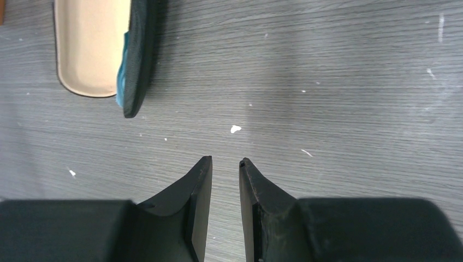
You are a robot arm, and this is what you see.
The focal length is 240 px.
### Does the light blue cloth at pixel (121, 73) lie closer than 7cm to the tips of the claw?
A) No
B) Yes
A)

